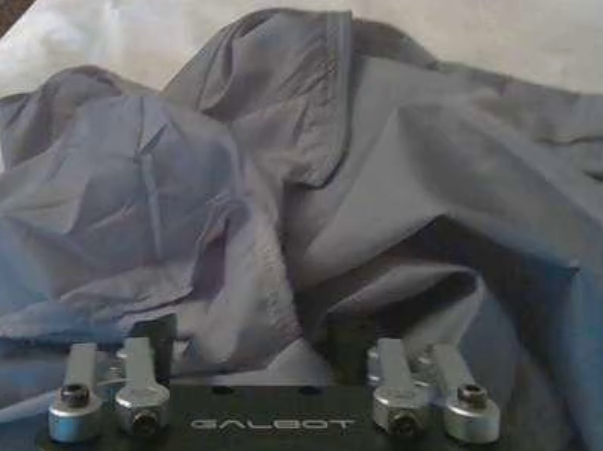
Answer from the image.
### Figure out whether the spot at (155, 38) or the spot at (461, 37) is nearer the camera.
The spot at (461, 37)

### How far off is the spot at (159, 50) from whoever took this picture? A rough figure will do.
57 cm

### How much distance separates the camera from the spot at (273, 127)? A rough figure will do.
33 cm

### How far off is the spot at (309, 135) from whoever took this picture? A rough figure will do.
32 cm

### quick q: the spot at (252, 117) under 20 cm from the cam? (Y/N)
N

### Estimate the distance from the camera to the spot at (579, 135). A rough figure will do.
36 cm

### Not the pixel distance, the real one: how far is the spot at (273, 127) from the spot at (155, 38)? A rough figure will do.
32 cm

